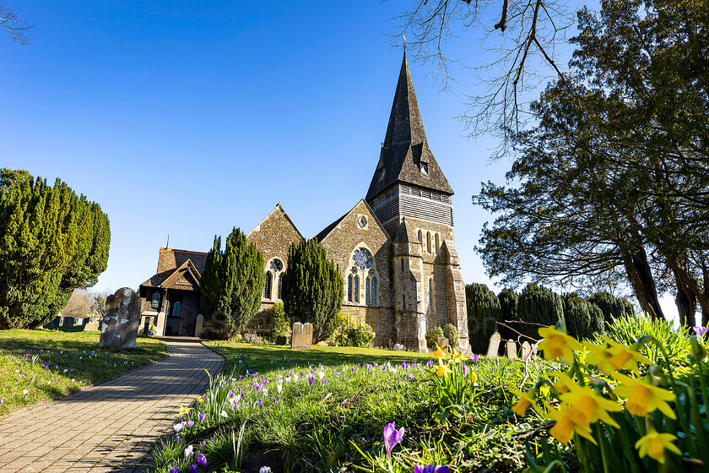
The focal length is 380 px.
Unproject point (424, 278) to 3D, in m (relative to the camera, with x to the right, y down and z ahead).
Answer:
(4.52, 2.71, 24.73)

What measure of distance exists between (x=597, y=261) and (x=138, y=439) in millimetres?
11166

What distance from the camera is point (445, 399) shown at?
2.19 metres

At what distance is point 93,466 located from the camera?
9.62ft

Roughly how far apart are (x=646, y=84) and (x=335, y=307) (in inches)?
616

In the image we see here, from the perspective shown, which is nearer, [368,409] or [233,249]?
[368,409]

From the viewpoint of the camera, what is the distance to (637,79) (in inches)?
325

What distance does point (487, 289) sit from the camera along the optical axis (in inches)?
1193

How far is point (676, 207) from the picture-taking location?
812cm

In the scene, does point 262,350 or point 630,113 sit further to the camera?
point 262,350

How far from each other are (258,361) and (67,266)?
1376 centimetres

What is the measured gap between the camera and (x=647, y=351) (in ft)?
7.50

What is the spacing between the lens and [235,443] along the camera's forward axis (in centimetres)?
242

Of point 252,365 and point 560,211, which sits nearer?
point 252,365

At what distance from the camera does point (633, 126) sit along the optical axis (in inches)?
307

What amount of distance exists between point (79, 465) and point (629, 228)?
10.3 m

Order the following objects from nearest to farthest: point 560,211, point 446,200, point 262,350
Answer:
point 560,211
point 262,350
point 446,200

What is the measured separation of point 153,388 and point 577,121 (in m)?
10.4

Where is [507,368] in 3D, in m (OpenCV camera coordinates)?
(1.15, 0.99, 2.85)

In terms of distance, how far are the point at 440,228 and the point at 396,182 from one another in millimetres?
4516

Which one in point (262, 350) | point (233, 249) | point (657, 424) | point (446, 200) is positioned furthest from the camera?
point (446, 200)

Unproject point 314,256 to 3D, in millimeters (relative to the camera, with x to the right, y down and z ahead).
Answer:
(-2129, 1053, 20219)

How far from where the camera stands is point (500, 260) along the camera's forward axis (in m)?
11.5
